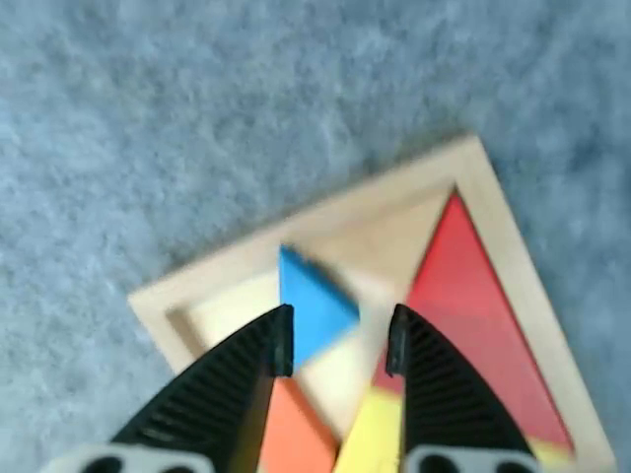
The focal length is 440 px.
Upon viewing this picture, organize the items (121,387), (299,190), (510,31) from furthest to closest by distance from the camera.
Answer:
(121,387) → (299,190) → (510,31)

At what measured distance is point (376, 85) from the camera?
124mm

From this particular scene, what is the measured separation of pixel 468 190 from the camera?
0.12 m

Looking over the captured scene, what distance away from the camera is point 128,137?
0.446 ft

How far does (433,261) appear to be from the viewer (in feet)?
0.42

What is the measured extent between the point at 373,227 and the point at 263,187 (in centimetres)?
3.6

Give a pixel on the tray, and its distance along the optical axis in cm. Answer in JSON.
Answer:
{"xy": [325, 211], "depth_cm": 13.1}

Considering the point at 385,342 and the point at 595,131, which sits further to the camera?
the point at 385,342

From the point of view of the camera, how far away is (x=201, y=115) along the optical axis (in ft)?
0.43

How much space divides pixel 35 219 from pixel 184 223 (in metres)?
0.05

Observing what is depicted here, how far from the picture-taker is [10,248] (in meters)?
0.15

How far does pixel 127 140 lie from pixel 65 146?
2.1 centimetres

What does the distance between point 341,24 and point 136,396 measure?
0.15 meters

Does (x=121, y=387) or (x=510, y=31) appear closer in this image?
(x=510, y=31)

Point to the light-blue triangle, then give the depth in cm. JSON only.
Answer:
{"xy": [311, 297], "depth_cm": 13.6}

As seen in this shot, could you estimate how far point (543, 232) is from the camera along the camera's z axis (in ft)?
0.43

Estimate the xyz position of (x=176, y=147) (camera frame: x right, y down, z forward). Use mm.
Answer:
(-45, -27, 135)

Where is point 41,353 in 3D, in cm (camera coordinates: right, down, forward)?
(-10.6, 4.4, 16.7)

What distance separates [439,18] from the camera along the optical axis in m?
0.12
